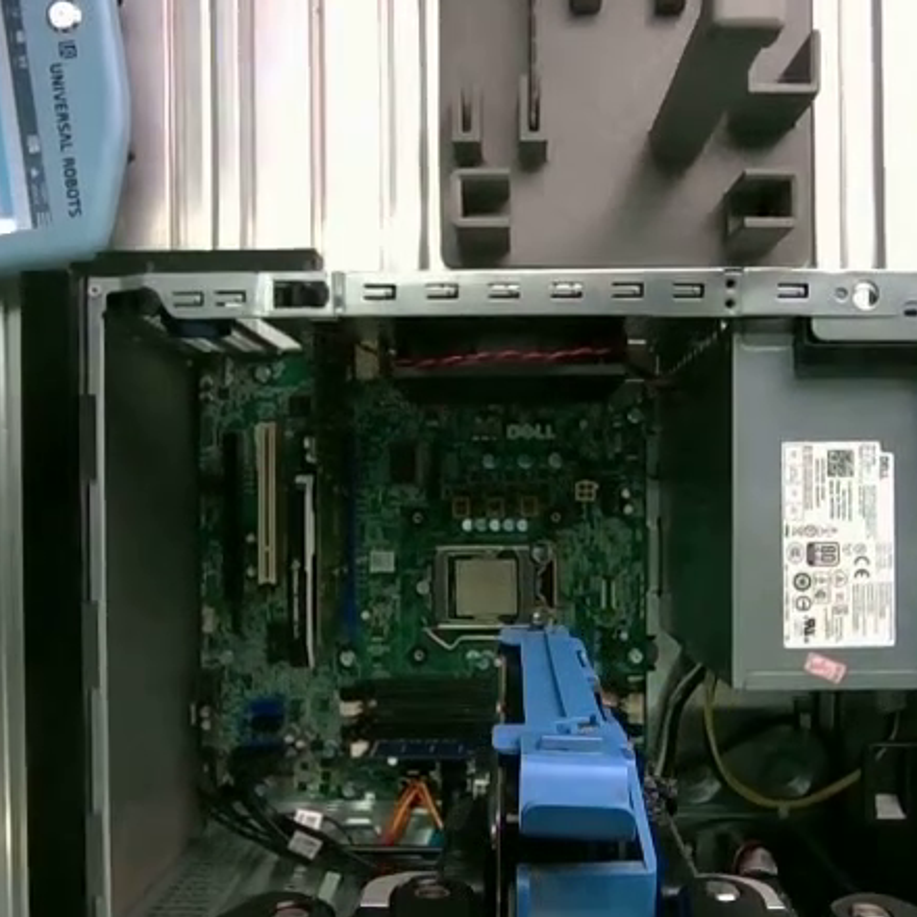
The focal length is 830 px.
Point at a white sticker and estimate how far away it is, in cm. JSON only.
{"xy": [834, 524], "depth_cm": 30.8}
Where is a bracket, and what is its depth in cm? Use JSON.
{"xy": [563, 774], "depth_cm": 13.1}
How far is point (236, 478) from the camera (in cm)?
44.3
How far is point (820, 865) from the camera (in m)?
0.406
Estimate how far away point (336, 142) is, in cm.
46.0
